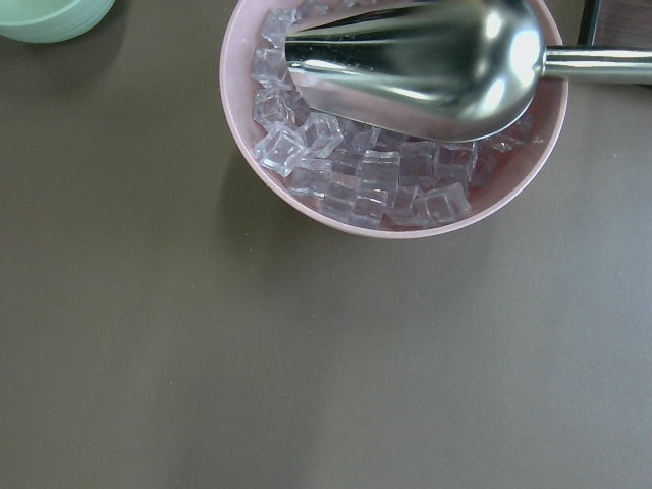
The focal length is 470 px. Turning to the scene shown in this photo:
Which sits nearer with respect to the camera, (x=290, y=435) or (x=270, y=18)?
(x=270, y=18)

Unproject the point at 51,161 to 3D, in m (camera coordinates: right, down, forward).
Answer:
(-0.213, -0.063, 0.362)

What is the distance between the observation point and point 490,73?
254 millimetres

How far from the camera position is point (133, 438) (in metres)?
0.33

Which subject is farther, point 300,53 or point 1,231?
point 1,231

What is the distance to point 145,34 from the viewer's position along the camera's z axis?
382 millimetres

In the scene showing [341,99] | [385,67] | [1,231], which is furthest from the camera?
[1,231]

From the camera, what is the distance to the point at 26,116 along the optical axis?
1.211 ft

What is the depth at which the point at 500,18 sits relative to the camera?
247mm

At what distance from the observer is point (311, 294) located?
0.34m

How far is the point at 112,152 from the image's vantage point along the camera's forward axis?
364 millimetres

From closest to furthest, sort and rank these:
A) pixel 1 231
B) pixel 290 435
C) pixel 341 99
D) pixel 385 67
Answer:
1. pixel 385 67
2. pixel 341 99
3. pixel 290 435
4. pixel 1 231

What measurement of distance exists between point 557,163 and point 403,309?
0.541 feet

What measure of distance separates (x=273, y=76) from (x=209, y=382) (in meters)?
0.21

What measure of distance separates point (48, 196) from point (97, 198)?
38 mm

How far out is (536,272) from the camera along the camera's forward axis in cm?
34.7

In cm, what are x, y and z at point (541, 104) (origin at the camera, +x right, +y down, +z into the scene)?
(12.9, -8.4, 28.4)

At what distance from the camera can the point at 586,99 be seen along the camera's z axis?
37.2cm

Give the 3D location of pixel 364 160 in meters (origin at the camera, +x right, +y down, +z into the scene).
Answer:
(0.024, -0.054, 0.307)

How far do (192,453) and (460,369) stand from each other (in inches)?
7.74

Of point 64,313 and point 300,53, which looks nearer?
point 300,53

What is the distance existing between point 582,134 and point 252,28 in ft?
0.86

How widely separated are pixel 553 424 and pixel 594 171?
19.0 centimetres
